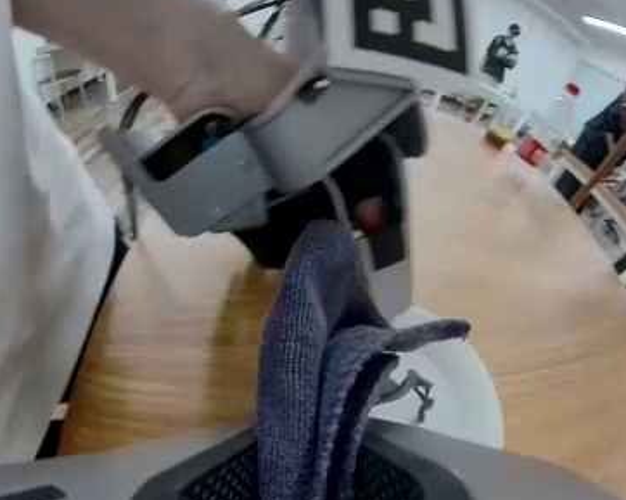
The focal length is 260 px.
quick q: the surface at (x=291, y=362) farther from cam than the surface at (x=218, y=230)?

No

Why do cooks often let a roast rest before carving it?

Resting lets the juices settle back through the meat, so less runs out when it's carved.

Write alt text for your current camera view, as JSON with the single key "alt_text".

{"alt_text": "Wrist-level view of a dark blue cloth held above a round wooden table by grey gripper devices, with a white plate beneath it."}

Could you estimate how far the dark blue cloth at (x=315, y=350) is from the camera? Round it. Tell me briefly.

Measured from the camera, the dark blue cloth at (x=315, y=350) is 0.08 m away.

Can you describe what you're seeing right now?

A dark blue cloth is held up in front of me over a wooden table with a white plate on it, while a person's arm reaches in with a grey hand-held device carrying a black-and-white marker.

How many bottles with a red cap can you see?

I can see one bottle with a red cap.

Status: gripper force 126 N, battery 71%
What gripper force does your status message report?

The reported gripper force is 126 N.

